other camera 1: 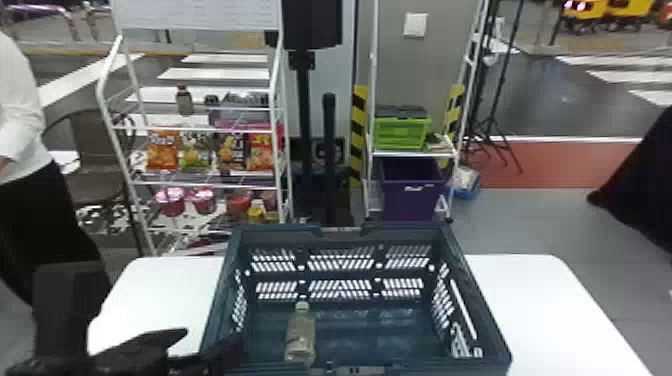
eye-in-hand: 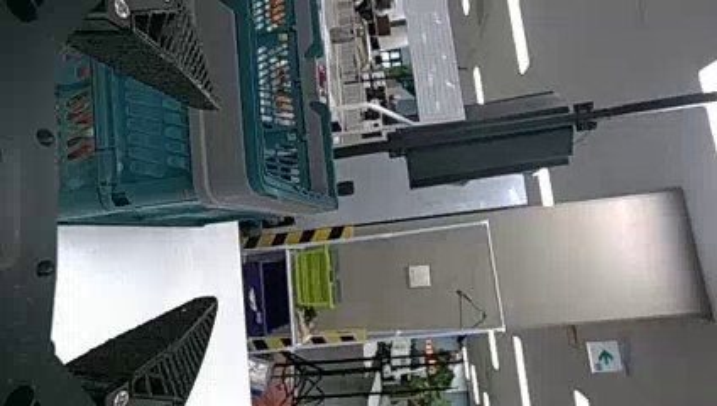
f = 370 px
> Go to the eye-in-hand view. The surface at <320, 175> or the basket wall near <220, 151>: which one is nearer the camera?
basket wall near <220, 151>
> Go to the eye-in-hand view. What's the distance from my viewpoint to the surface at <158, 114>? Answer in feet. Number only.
1
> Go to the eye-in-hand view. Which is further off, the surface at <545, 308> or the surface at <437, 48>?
surface at <545, 308>
